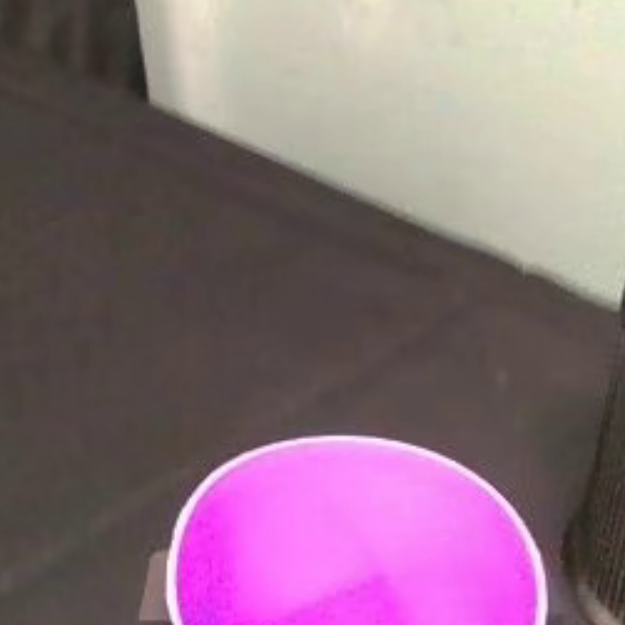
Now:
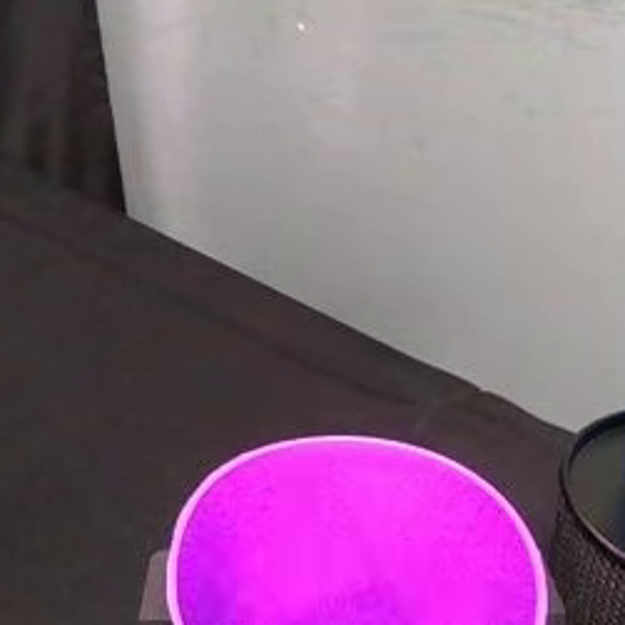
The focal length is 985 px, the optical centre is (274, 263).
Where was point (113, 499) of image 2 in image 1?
[128, 365]
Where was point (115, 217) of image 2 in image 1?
[137, 104]
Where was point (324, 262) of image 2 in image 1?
[356, 170]
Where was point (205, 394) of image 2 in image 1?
[228, 267]
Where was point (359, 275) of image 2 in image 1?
[392, 182]
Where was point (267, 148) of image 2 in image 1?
[298, 50]
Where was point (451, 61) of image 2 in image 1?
out of view
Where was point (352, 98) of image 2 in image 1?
out of view
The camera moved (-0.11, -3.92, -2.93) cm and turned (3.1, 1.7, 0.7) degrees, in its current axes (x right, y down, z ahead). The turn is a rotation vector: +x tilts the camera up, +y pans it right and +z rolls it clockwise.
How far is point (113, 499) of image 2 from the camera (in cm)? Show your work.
Same point in image 1: (128, 365)
Lens distortion: small
Corrected for the turn = (128, 365) rotated by (-3.1, -1.7, -0.7) degrees = (98, 422)
Disparity in y = 422 - 499 = -77 px
Pixels from centre = 422 - 263 = 159 px
Depth = (focal length × move down - pixels from centre × move ahead) / disparity = (985 × (-3.92) - 159 × (-2.93)) / (-77) = (-3861.2 - (-465.87)) / (-77) = -3395.33 / (-77) = 44.1 cm
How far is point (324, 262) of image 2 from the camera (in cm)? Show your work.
Same point in image 1: (356, 170)
Lens distortion: small
Corrected for the turn = (356, 170) rotated by (-3.1, -1.7, -0.7) degrees = (326, 223)
Disparity in y = 223 - 262 = -39 px
Pixels from centre = 223 - 263 = -40 px
Depth = (focal length × move down - pixels from centre × move ahead) / disparity = (985 × (-3.92) - (-40) × (-2.93)) / (-39) = (-3861.2 - 117.2) / (-39) = -3978.4 / (-39) = 102.0 cm
